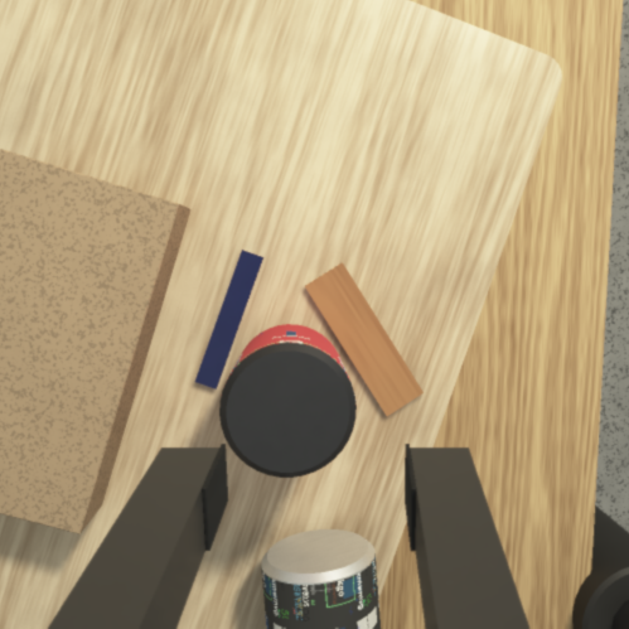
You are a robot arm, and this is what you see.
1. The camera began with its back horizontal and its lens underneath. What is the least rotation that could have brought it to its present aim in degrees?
5
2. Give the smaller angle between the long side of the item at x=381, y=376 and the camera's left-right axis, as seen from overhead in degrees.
58
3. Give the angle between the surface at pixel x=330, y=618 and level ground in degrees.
7
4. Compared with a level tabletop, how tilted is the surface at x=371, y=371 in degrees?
0
